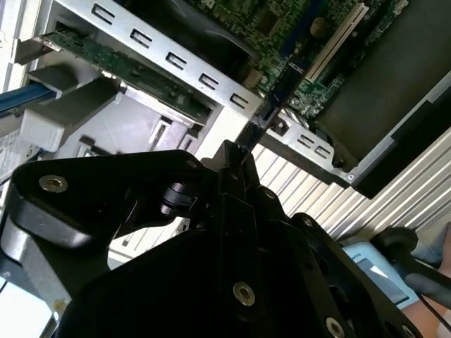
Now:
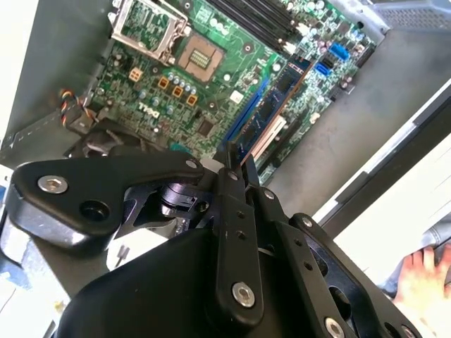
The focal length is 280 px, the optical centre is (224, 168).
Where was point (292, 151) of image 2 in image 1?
[368, 55]
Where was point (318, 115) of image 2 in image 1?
[406, 3]
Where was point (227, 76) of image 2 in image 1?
out of view
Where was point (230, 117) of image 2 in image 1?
[299, 8]
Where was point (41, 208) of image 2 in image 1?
on the gripper
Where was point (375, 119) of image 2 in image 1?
out of view
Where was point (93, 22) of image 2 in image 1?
out of view
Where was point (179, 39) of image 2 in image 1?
out of view
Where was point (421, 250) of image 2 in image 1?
out of view
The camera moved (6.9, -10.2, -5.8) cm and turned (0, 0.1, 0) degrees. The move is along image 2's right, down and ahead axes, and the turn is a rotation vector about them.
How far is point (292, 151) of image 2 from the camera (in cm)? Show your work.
Same point in image 1: (368, 55)
Lens distortion: small
Corrected for the turn = (368, 55) rotated by (0, -0.1, 0) degrees = (367, 55)
Disparity in y = 55 - 151 = -96 px
Pixels from centre = 55 - 168 = -113 px
Depth = (focal length · move down - pixels from centre · move ahead) / disparity = (280 · (-10.2) - (-113) · (-5.8)) / (-96) = (-2856 - 655.4) / (-96) = -3511.4 / (-96) = 36.6 cm
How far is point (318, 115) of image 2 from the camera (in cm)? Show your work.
Same point in image 1: (406, 3)
Lens distortion: small
Corrected for the turn = (406, 3) rotated by (0, -0.1, 0) degrees = (405, 3)
Disparity in y = 3 - 115 = -112 px
Pixels from centre = 3 - 168 = -165 px
Depth = (focal length · move down - pixels from centre · move ahead) / disparity = (280 · (-10.2) - (-165) · (-5.8)) / (-112) = (-2856 - 957) / (-112) = -3813 / (-112) = 34.0 cm
